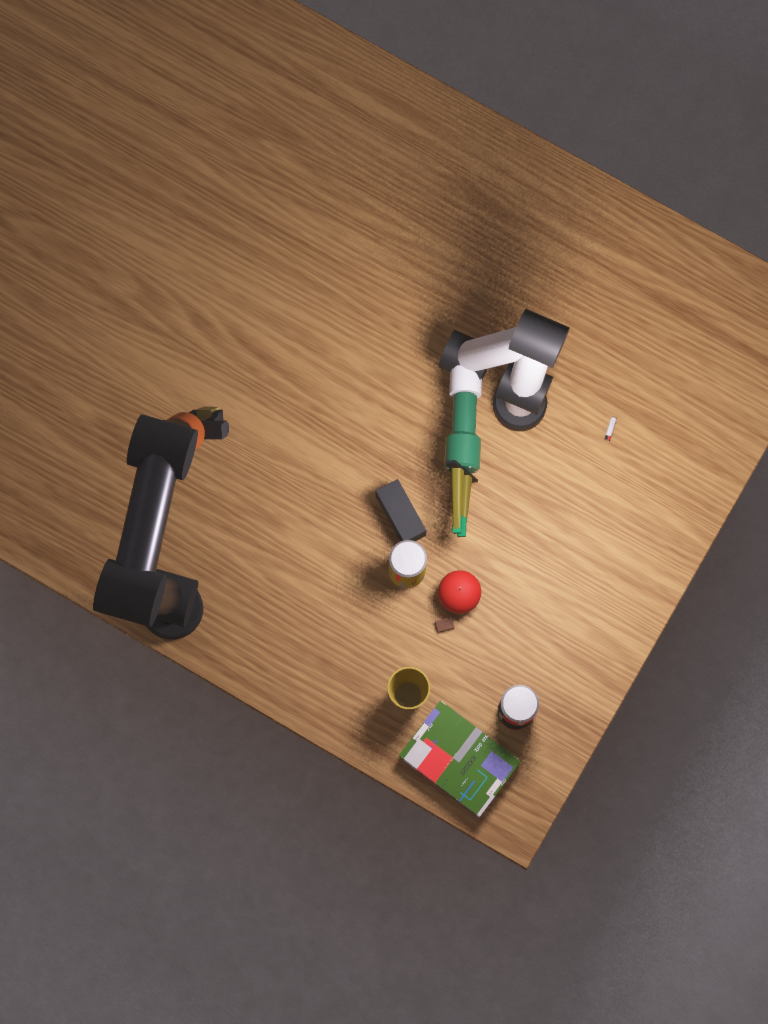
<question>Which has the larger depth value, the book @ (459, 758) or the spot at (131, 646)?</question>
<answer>the spot at (131, 646)</answer>
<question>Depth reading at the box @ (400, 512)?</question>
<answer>4.15 m</answer>
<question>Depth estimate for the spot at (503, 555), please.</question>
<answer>4.19 m</answer>
